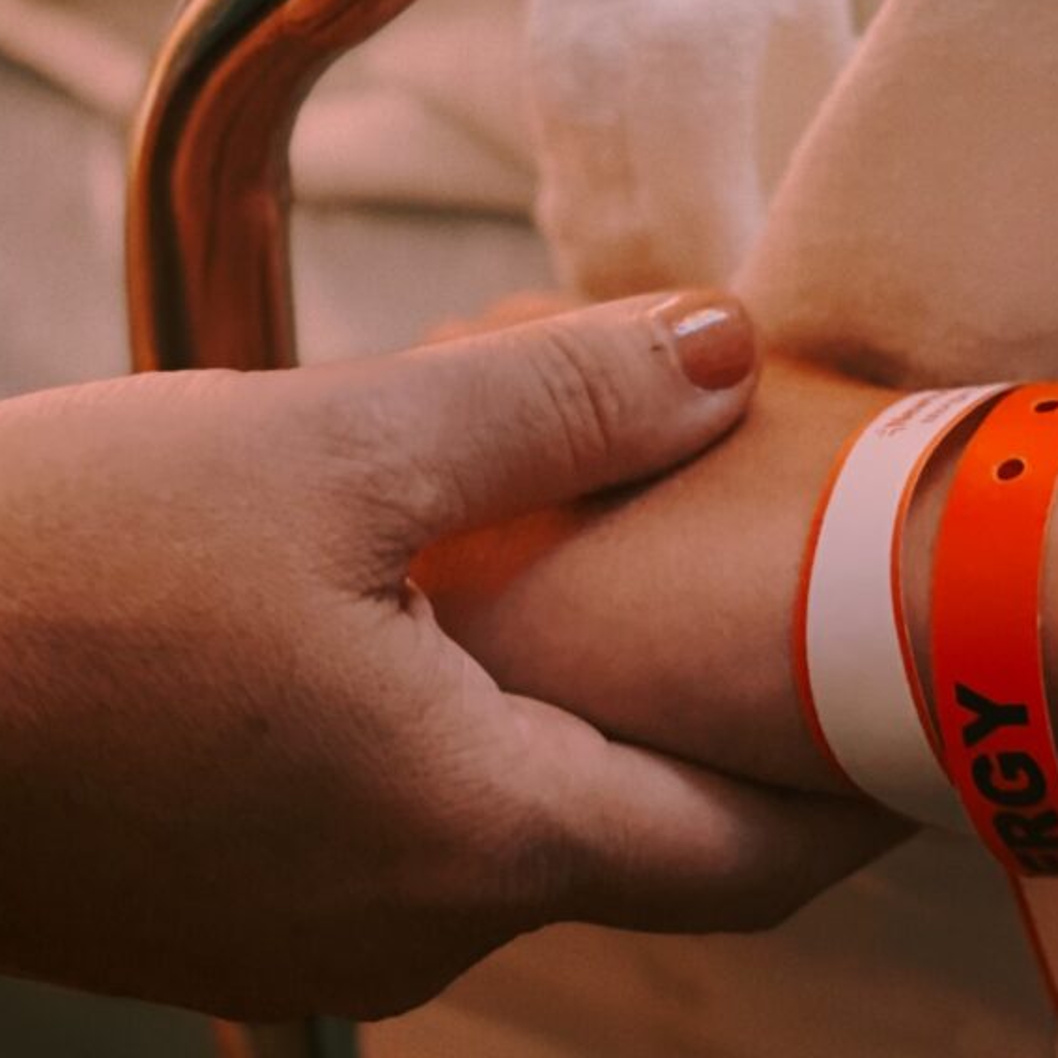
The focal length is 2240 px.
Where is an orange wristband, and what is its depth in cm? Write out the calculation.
Position in the image: (1010, 627)
Endpoints: (1006, 864), (1017, 389)
Size in the image = sqrt((1017 - 1006)^2 + (864 - 389)^2) = 475 px
True size: about 6.3 cm
Depth = focal length * true size / size in the image = 2240 * 6.3 / 475 = 29.7 cm
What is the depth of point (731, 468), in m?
0.33
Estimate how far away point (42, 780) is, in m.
0.29
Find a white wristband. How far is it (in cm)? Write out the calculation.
Position in the image: (873, 615)
Endpoints: (873, 797), (885, 410)
Size in the image = sqrt((885 - 873)^2 + (797 - 410)^2) = 387 px
True size: about 5.3 cm
Depth = focal length * true size / size in the image = 2240 * 5.3 / 387 = 30.7 cm
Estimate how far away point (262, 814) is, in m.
0.30
